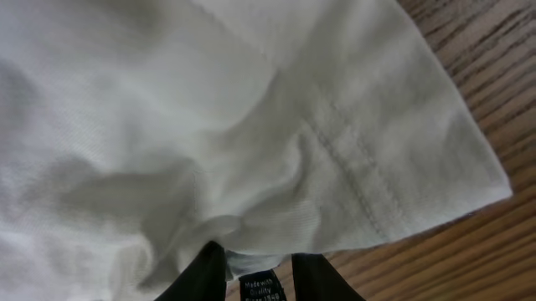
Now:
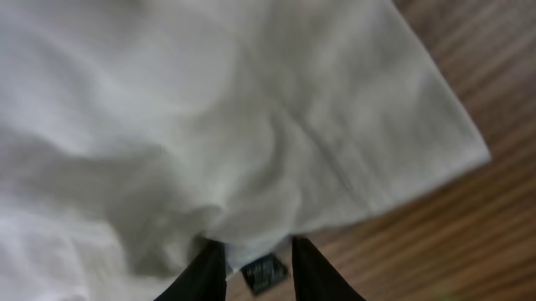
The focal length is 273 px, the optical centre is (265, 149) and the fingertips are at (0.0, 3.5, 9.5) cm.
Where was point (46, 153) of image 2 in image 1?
[79, 170]
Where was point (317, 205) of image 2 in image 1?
[336, 228]
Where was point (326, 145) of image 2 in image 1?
[351, 172]
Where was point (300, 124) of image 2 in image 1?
[327, 149]
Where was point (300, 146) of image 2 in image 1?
[325, 171]
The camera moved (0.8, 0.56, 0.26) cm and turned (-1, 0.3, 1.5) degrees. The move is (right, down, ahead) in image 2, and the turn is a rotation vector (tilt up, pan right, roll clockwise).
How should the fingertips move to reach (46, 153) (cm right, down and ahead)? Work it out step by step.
Same point in image 1: (79, 170)
Lens distortion: small
With the camera's turn undone = (79, 170) rotated by (1, -0.3, -1.5) degrees = (78, 170)
Shift in x = 78 - 46 = 32 px
Pixels from centre = 78 - 265 = -187 px
Depth = (focal length * move right - pixels from centre * move ahead) / shift = (273 * 0.8 - (-187) * 0.26) / 32 = (218.4 - (-48.62)) / 32 = 267.02 / 32 = 8.3 cm
Right of the camera = (x - centre x) * depth / focal length = (46 - 265) * 8.3 / 273 = -6.7 cm
Down from the camera = (y - centre y) * depth / focal length = (153 - 149) * 8.3 / 273 = 0.1 cm
Offset = (right, down, depth) - fingertips = (-6.7, 0.1, 8.3) - (0.0, 3.5, 9.5) = (-6.7, -3.4, -1.2) cm
Would the fingertips close on that exact spot? no
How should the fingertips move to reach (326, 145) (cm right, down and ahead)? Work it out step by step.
Same point in image 1: (351, 172)
Lens distortion: small
With the camera's turn undone = (351, 172) rotated by (1, -0.3, -1.5) degrees = (350, 165)
Shift in x = 350 - 326 = 24 px
Pixels from centre = 350 - 265 = 85 px
Depth = (focal length * move right - pixels from centre * move ahead) / shift = (273 * 0.8 - 85 * 0.26) / 24 = (218.4 - 22.1) / 24 = 196.3 / 24 = 8.2 cm
Right of the camera = (x - centre x) * depth / focal length = (326 - 265) * 8.2 / 273 = 1.8 cm
Down from the camera = (y - centre y) * depth / focal length = (145 - 149) * 8.2 / 273 = -0.1 cm
Offset = (right, down, depth) - fingertips = (1.8, -0.1, 8.2) - (0.0, 3.5, 9.5) = (1.8, -3.6, -1.3) cm
Would the fingertips close on that exact spot? no
